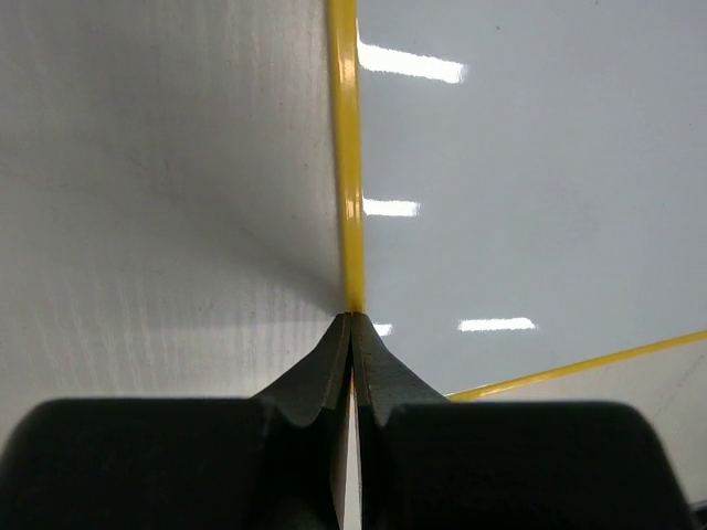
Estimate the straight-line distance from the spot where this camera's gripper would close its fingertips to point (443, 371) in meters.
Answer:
0.056

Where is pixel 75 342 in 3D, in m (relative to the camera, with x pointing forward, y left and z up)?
(0.132, 0.086, -0.022)

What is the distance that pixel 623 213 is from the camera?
0.517 feet

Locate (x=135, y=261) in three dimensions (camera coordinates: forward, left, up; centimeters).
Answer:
(12.2, 6.3, 0.3)

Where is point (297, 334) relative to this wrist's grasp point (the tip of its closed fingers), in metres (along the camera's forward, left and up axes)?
(0.002, 0.019, -0.005)

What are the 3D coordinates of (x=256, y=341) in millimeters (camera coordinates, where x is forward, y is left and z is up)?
(149, 34, -24)

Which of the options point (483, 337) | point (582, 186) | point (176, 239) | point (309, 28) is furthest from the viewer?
point (483, 337)

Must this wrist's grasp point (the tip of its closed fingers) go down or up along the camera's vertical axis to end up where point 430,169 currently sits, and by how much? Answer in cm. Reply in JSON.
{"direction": "up", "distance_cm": 4.8}

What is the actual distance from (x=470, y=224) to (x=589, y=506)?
0.121 meters

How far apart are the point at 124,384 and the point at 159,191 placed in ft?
0.238

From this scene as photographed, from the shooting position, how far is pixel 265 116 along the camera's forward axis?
110 mm

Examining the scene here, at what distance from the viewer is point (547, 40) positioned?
0.380 feet

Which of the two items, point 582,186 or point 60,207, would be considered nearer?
point 60,207

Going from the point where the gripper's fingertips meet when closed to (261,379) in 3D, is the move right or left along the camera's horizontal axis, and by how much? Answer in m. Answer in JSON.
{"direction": "left", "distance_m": 0.033}

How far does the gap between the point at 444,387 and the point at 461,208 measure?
8.6cm

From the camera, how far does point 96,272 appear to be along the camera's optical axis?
0.121 metres

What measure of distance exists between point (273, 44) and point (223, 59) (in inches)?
0.48

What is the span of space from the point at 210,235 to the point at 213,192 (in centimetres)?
1.3

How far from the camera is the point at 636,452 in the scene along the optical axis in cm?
3.0

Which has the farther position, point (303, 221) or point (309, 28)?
point (303, 221)

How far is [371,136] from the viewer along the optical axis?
0.119 metres

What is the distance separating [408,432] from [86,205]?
112mm

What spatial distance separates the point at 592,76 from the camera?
125mm

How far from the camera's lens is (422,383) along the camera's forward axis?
3.38 inches

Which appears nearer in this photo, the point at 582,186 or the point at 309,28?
the point at 309,28

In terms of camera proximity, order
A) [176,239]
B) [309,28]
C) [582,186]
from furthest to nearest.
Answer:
1. [582,186]
2. [176,239]
3. [309,28]

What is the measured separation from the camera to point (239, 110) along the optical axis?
10.8 cm
